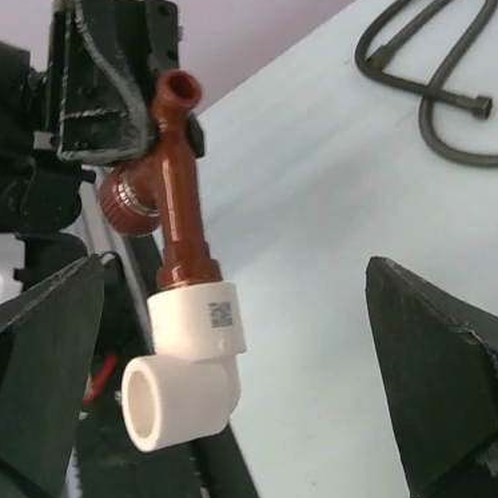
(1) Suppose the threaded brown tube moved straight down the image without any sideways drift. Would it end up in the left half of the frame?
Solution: yes
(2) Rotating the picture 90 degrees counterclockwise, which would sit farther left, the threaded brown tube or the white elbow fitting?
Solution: the threaded brown tube
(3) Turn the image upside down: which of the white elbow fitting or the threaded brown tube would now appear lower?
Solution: the threaded brown tube
